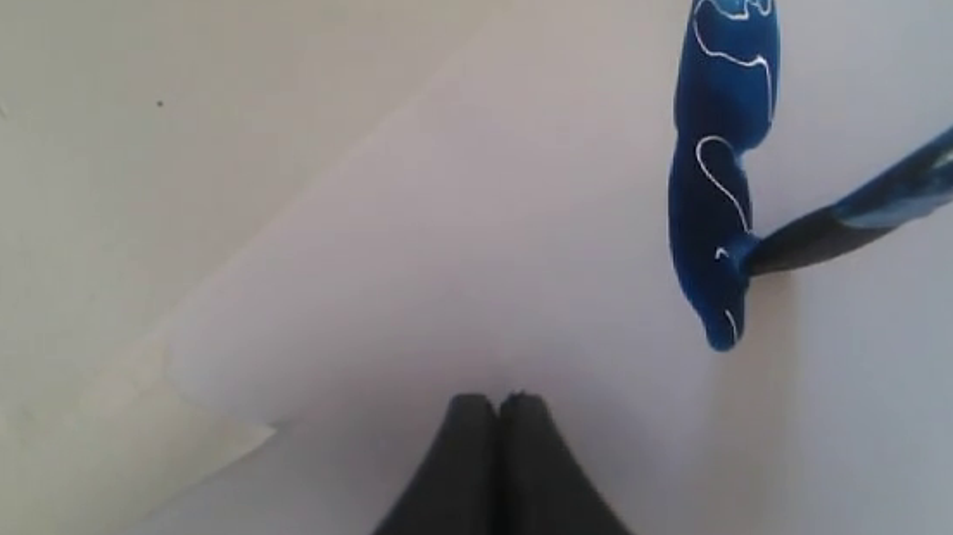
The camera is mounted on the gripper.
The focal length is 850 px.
side offset from the jaws to the paper at pixel (522, 202):
0.005 m to the right.
in-hand camera vertical offset from the gripper's centerline to the paper at pixel (522, 202):
0.024 m up.
gripper advance to level with the paper at pixel (522, 202):
0.041 m.
